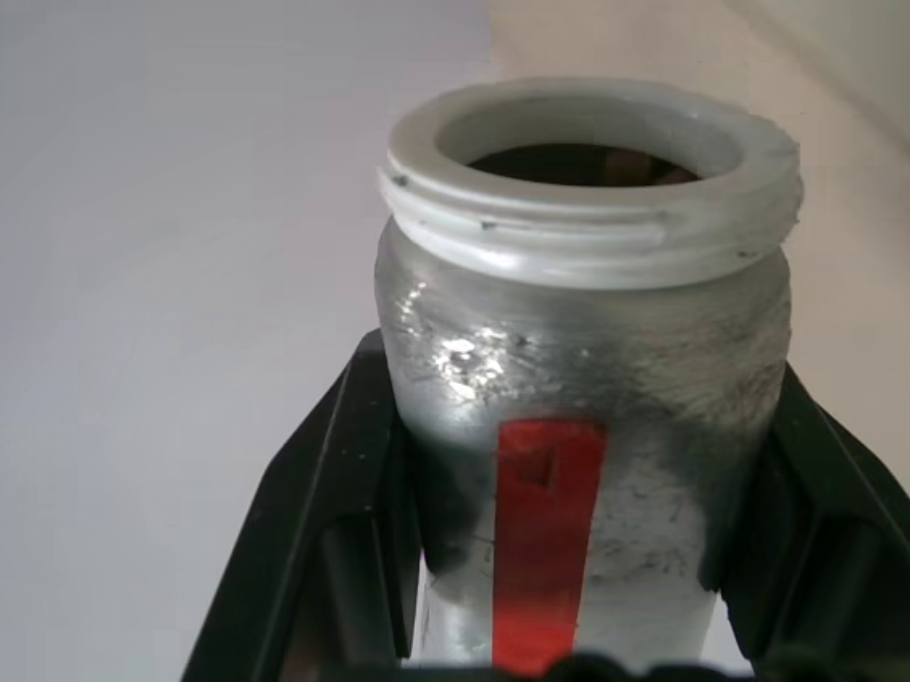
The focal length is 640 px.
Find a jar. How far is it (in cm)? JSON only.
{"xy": [584, 331], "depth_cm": 5.5}
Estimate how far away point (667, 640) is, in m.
0.075
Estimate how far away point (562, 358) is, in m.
0.056
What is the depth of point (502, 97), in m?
0.068
